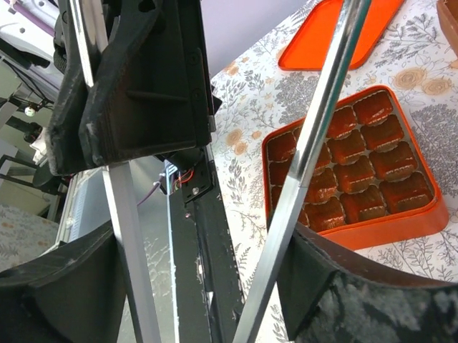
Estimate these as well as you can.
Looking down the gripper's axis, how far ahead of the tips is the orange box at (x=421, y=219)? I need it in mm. About 75 mm along the axis.
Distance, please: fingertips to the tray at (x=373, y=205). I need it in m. 0.275 m away.
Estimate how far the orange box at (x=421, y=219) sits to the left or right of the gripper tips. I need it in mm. Around 211 mm right.
